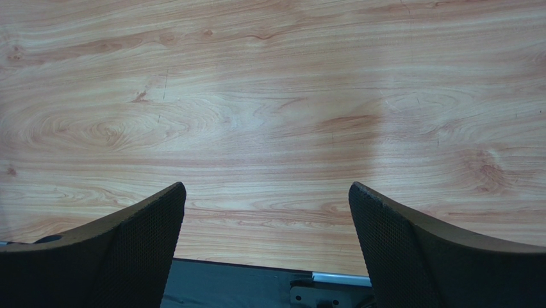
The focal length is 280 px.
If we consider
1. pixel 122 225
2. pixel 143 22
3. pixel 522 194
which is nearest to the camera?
pixel 122 225

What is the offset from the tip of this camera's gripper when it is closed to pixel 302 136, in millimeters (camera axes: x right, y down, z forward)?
(33, -33, 128)

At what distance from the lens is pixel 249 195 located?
307 mm

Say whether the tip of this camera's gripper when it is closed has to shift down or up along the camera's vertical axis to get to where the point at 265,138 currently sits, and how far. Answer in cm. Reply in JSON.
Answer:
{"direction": "up", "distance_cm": 3.2}

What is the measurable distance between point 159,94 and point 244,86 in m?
0.103

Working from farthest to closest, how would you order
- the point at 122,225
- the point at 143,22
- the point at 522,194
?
the point at 143,22 > the point at 522,194 > the point at 122,225

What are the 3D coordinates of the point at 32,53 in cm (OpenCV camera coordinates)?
(-30.3, -12.6, 35.0)

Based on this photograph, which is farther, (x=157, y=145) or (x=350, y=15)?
(x=157, y=145)

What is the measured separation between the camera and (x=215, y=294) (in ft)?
1.134

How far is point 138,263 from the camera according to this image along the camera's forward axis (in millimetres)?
95

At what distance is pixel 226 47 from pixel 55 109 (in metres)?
0.255

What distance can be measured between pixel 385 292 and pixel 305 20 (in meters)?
0.231

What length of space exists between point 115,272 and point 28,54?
1.349ft

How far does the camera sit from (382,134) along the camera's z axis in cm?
25.7

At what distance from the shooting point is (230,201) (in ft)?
1.034

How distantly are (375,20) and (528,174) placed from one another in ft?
0.601

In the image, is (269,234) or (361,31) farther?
(269,234)

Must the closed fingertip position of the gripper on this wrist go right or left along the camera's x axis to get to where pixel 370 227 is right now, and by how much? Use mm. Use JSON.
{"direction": "right", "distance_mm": 44}

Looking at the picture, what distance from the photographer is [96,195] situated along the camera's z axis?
1.213 feet

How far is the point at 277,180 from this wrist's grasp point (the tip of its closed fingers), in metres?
0.146

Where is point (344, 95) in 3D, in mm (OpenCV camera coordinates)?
(70, -53, 259)

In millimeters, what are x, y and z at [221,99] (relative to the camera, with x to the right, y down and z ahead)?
(-51, -55, 293)

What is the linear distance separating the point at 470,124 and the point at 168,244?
25.4cm

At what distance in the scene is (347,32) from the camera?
24.7cm

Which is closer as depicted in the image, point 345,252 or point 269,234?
point 345,252

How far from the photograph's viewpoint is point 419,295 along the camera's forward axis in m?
0.080

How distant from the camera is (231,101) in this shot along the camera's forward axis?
0.953 feet
